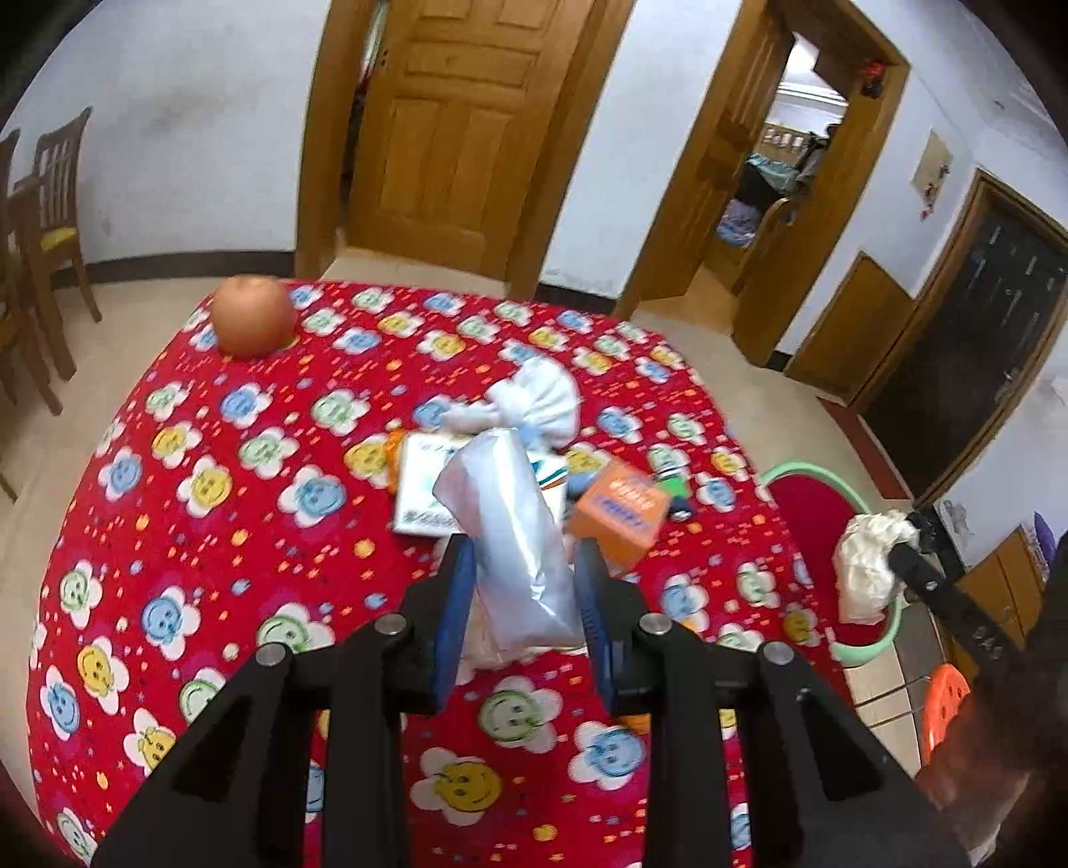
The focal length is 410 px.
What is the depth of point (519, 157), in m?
1.317
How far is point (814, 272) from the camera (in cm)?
152.9
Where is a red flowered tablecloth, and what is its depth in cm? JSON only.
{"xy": [201, 508], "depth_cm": 17.9}
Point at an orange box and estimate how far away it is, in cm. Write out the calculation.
Position in the image: (618, 515)
Endpoints: (584, 491), (653, 544)
Size in pixels = √((653 − 584)² + (544 − 491)²) = 87 px
True size ≈ 4.6 cm
Depth = focal length × true size / size in pixels = 410 × 4.6 / 87 = 21.7 cm
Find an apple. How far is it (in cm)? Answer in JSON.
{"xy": [254, 318], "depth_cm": 25.2}
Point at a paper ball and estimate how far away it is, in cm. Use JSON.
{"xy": [868, 568], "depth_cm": 16.5}
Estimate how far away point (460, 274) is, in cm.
166.1
